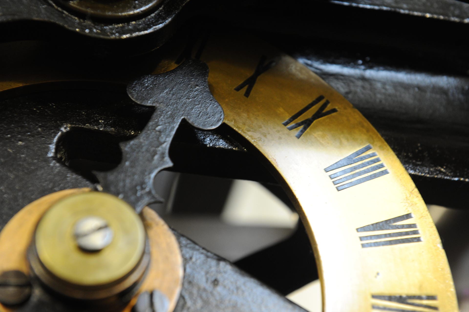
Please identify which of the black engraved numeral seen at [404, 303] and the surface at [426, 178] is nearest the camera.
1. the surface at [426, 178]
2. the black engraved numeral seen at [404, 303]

2

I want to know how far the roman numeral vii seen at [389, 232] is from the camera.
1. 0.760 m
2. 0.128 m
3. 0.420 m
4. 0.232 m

4

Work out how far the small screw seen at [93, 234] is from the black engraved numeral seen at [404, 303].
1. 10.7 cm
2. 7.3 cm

1

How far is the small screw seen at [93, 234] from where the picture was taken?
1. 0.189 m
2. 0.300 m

1

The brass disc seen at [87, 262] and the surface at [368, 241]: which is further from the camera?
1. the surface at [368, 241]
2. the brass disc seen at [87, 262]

1

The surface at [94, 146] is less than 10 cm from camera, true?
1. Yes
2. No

2

